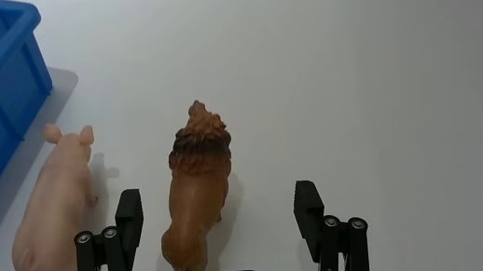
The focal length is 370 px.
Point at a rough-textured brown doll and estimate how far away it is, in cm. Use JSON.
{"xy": [200, 156], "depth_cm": 18.3}
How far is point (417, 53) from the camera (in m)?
0.341
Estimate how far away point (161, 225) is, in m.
0.228
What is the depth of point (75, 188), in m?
0.195
